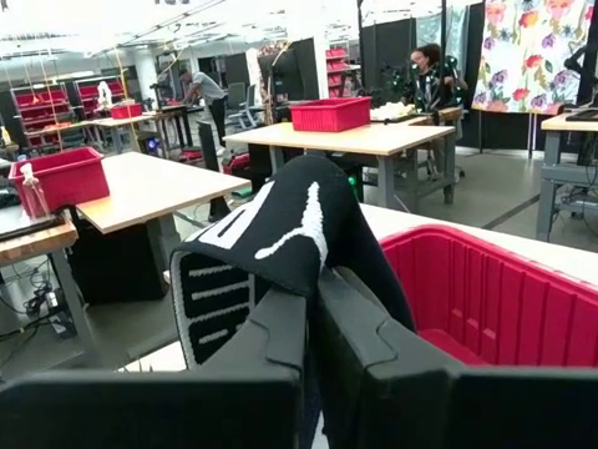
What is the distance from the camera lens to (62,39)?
15.394 feet

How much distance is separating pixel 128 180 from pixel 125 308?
1030mm

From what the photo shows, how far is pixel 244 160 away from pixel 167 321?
1726 mm

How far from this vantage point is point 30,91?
479.8 cm

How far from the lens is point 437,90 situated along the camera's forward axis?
339.4 centimetres

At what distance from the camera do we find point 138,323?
2.586 metres

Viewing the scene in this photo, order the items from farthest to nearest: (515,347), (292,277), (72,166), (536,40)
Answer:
(536,40), (72,166), (515,347), (292,277)

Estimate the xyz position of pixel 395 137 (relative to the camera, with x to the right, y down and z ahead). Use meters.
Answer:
(0.614, -0.562, 2.693)

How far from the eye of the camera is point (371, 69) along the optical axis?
4.304 m

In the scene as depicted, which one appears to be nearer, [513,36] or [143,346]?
[143,346]

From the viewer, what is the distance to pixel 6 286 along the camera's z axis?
283.3 centimetres

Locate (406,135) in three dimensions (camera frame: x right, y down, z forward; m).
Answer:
(0.695, -0.585, 2.732)

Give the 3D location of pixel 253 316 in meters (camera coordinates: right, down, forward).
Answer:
(-0.009, 0.017, 0.075)

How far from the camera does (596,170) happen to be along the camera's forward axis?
2.556m

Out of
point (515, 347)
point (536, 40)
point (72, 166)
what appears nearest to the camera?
point (515, 347)

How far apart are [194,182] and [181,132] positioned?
3.362 meters

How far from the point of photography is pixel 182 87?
16.956 feet

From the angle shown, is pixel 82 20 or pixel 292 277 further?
pixel 82 20

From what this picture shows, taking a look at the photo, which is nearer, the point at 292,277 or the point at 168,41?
the point at 292,277

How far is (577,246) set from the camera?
273.9 centimetres

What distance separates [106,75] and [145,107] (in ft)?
2.270

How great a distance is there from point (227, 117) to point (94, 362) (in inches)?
128.54

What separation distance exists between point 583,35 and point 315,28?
257.6 cm
